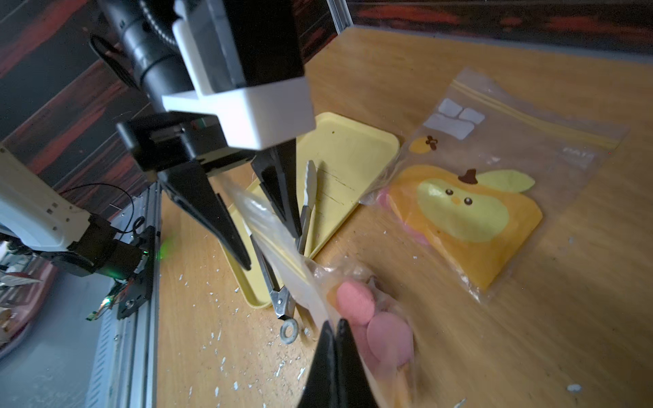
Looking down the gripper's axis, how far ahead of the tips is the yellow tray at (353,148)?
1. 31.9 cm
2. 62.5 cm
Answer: 1. 31.9 cm
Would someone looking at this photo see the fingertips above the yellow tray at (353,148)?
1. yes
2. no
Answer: 2. no
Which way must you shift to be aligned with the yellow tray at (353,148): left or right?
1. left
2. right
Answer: 2. right
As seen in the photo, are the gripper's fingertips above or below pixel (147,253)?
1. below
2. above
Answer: 1. below
